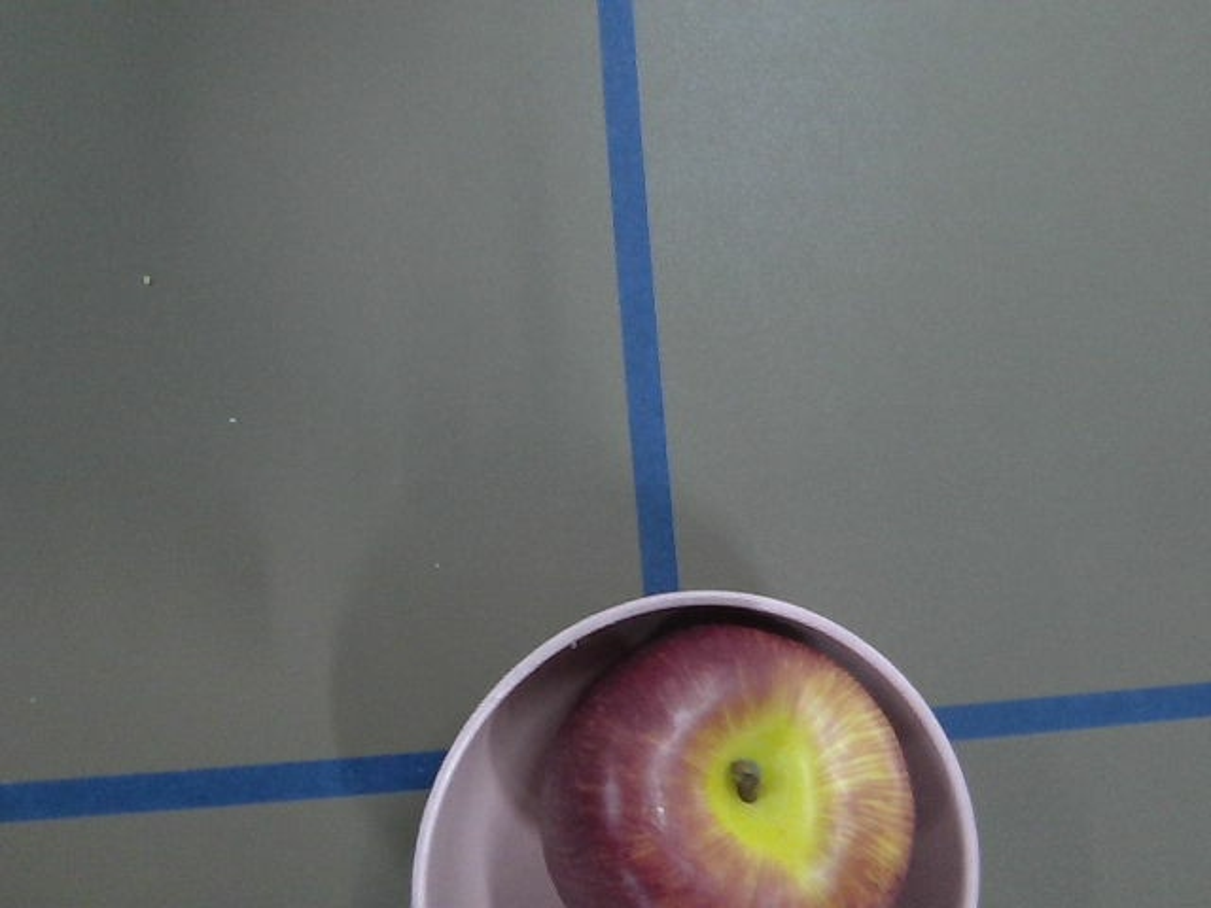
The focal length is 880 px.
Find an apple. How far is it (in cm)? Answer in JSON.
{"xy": [725, 770], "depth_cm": 19.0}
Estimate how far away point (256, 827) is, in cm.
22.7
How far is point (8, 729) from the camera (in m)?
0.22
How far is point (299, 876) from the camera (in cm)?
22.6
